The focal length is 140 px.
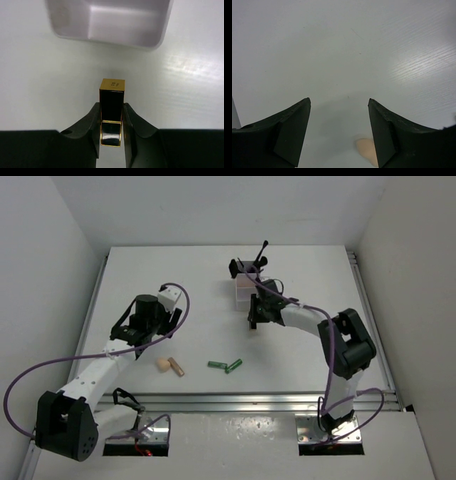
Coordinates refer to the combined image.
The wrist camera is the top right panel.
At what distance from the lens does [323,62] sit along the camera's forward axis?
0.994ft

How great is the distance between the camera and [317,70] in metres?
0.31

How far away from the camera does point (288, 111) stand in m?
0.10

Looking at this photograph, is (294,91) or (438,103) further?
(294,91)

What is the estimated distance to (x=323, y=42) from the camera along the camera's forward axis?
0.996 ft

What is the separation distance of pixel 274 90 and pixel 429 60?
0.35 m

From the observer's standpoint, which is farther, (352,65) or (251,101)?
(251,101)

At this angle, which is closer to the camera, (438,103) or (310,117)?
(438,103)

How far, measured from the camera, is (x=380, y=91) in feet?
0.89

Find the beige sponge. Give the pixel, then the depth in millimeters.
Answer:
(366, 148), 266 millimeters

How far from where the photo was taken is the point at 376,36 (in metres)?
0.28

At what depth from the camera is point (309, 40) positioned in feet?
1.02

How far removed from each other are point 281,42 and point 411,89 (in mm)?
309

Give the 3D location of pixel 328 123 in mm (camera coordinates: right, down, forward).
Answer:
(-36, 84, 298)

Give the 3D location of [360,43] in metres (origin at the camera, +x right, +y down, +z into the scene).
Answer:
(0.031, -0.083, 0.283)

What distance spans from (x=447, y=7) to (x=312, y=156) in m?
0.40

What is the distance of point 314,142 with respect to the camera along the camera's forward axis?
12.04 inches

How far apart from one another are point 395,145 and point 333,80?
0.769 feet
